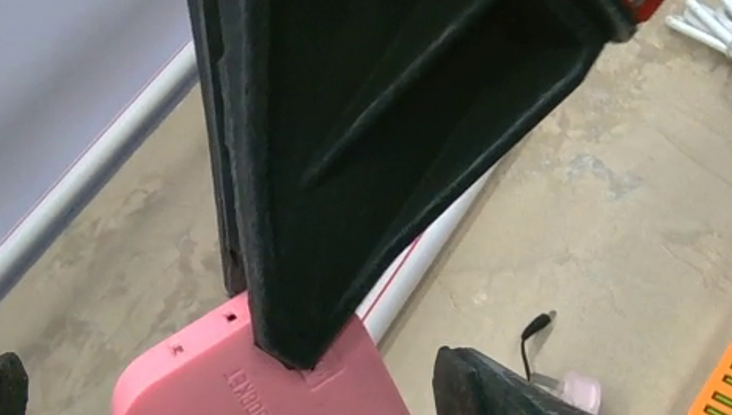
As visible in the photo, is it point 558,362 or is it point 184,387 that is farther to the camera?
point 558,362

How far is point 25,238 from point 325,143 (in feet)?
2.04

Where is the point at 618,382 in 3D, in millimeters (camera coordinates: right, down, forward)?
(156, 111, 441)

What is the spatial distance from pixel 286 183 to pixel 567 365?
1.259ft

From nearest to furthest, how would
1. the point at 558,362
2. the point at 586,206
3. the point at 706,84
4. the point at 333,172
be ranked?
the point at 333,172
the point at 558,362
the point at 586,206
the point at 706,84

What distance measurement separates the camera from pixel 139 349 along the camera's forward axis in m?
0.54

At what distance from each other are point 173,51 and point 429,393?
0.50 m

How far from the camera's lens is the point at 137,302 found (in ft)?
1.89

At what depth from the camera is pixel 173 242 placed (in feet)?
2.00

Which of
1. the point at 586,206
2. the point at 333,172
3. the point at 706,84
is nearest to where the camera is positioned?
the point at 333,172

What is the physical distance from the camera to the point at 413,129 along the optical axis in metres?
0.12

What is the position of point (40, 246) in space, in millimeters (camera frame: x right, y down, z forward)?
(-332, 38, 650)

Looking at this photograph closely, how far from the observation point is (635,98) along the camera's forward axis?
581 millimetres

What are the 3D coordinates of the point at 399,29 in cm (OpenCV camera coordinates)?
(0.5, -3.0, 11.6)

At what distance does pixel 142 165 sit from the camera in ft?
2.26

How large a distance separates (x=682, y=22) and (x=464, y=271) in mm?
285

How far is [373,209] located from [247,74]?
33 mm

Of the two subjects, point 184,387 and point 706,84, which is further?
point 706,84

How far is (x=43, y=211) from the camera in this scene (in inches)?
25.58

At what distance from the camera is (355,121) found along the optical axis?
4.55 inches

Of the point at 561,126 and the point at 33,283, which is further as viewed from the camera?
the point at 33,283

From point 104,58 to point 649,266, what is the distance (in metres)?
0.55

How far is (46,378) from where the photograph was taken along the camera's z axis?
54.8 cm
